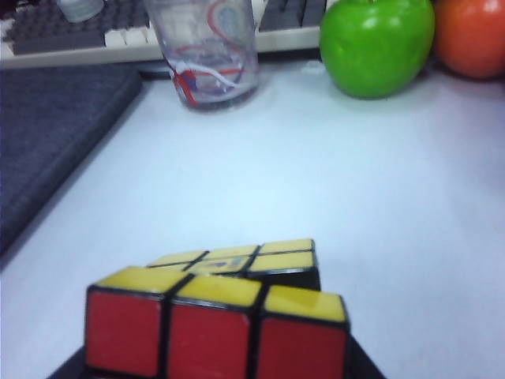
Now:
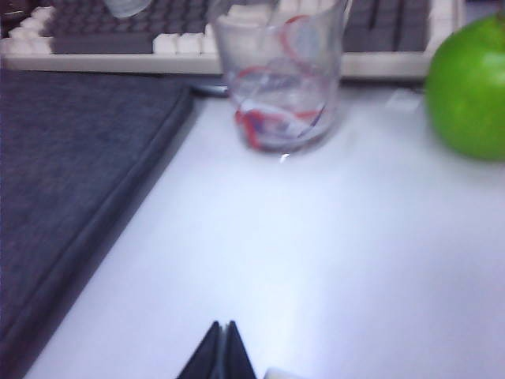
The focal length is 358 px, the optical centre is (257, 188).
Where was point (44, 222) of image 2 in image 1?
[13, 165]
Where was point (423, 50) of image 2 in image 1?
[321, 23]
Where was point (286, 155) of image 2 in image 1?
[220, 111]
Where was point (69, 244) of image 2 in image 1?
[36, 177]
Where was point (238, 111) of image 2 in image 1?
[175, 75]
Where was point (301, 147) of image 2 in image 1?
[229, 101]
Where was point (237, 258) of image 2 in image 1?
[179, 179]
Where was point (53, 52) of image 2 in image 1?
[15, 53]
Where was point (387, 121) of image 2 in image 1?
[300, 81]
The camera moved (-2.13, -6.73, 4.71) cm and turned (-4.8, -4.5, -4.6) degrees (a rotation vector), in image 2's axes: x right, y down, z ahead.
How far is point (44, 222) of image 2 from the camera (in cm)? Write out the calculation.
Match in image 1: (13, 165)
Lens distortion: small
With the camera's turn undone = (13, 165) rotated by (4.8, 4.5, 4.6) degrees = (53, 119)
Shift in y = 119 − 222 = -103 px
Pixels from centre = 119 − 188 = -69 px
Depth = (focal length × move down − pixels from centre × move ahead) ÷ shift = (358 × (-6.73) − (-69) × 4.71) ÷ (-103) = (-2409.34 − (-324.99)) ÷ (-103) = -2084.35 ÷ (-103) = 20.2 cm
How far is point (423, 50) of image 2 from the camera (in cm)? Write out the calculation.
Match in image 1: (321, 23)
Lens distortion: small
With the camera's turn undone = (321, 23) rotated by (4.8, 4.5, 4.6) degrees = (369, -11)
Shift in y = -11 − 50 = -61 px
Pixels from centre = -11 − 188 = -199 px
Depth = (focal length × move down − pixels from centre × move ahead) ÷ shift = (358 × (-6.73) − (-199) × 4.71) ÷ (-61) = (-2409.34 − (-937.29)) ÷ (-61) = -1472.05 ÷ (-61) = 24.1 cm
